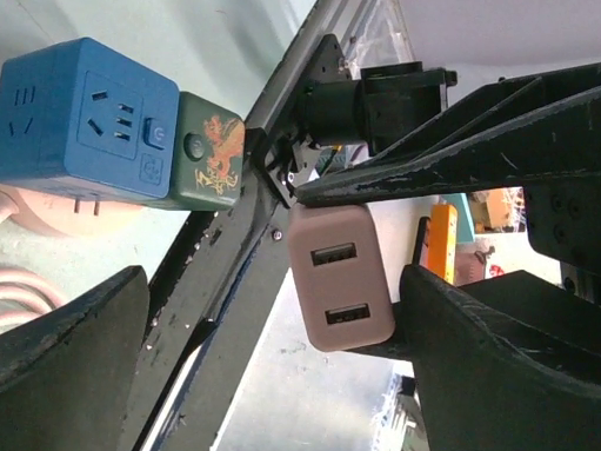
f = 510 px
viewer distance to pixel x=345, y=336 (cm)	15
lens-to-pixel x=443, y=272 distance (cm)	81
pixel x=479, y=93 or pixel x=152, y=28 in front	pixel x=479, y=93
pixel x=388, y=234 camera distance (cm)	72
depth at pixel x=186, y=232 (cm)	39
depth reading for pixel x=184, y=136 (cm)	25
